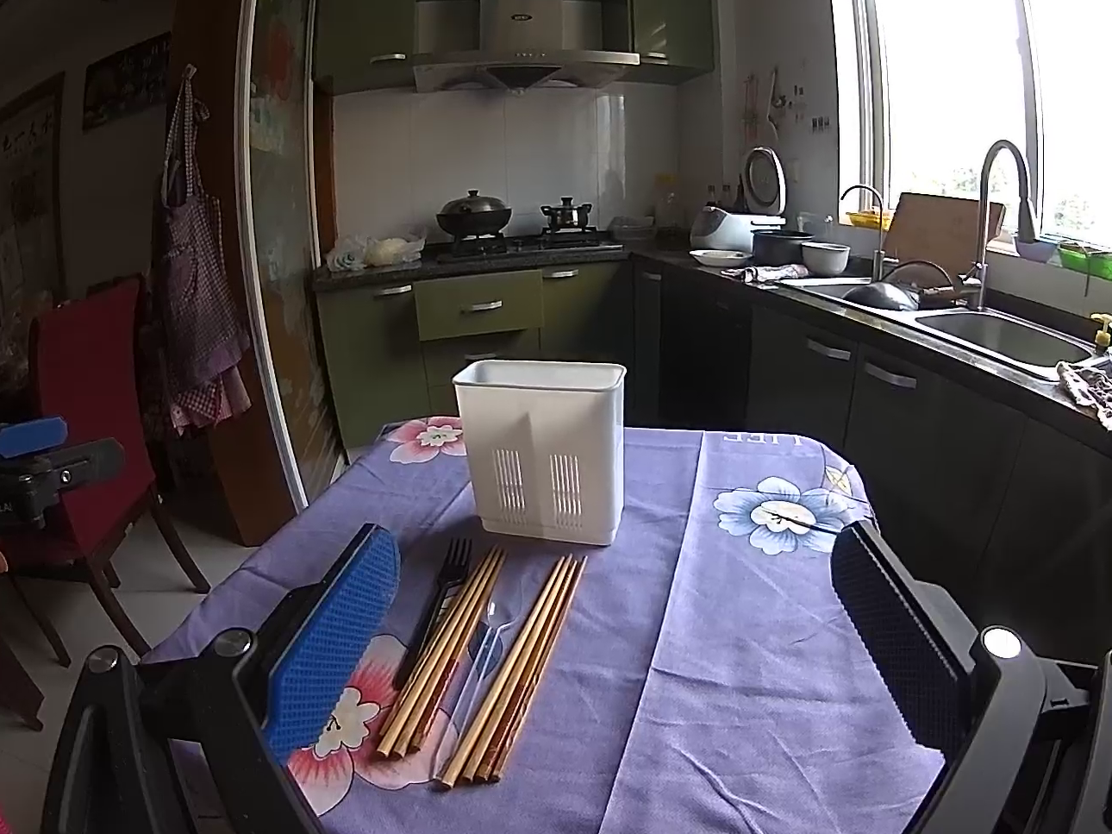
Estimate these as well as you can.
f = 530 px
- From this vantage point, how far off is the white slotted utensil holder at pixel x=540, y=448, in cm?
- 45.5 cm
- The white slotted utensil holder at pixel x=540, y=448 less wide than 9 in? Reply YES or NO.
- YES
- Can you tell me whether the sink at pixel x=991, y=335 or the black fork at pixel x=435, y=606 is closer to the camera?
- the black fork
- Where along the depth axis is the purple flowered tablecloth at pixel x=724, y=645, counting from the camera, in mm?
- 361 mm
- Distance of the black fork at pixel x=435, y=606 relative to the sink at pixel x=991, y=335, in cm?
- 126.0 cm
